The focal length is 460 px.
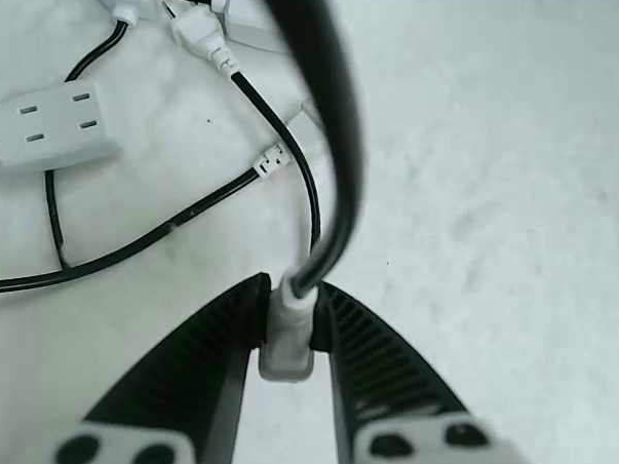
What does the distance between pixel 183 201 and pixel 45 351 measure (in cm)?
8.6

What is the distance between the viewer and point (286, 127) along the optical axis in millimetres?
207

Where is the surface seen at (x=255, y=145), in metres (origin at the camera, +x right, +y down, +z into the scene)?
(-0.025, -0.041, 0.216)

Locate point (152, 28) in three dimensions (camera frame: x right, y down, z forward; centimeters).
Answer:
(-7.7, -10.0, 22.6)

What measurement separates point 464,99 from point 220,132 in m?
0.117

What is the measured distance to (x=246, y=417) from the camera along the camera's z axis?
195 millimetres

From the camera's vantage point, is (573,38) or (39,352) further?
(573,38)

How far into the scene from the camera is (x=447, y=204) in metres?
0.214

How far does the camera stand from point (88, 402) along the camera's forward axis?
0.195 m

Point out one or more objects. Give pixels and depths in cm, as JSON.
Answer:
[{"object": "table", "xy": [510, 192], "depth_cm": 21.5}, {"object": "white two-prong plug", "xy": [285, 346], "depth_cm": 12.8}, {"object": "outlet block", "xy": [53, 125], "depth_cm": 19.1}]

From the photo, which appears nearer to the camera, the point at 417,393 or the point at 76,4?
the point at 417,393

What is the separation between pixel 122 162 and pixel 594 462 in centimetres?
24.0

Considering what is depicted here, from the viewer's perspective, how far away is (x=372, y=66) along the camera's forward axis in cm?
22.6

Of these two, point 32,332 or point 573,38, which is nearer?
point 32,332

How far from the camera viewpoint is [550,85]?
8.89 inches

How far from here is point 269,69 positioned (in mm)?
223

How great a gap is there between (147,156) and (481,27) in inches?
6.83

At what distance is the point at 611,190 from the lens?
21.7 cm
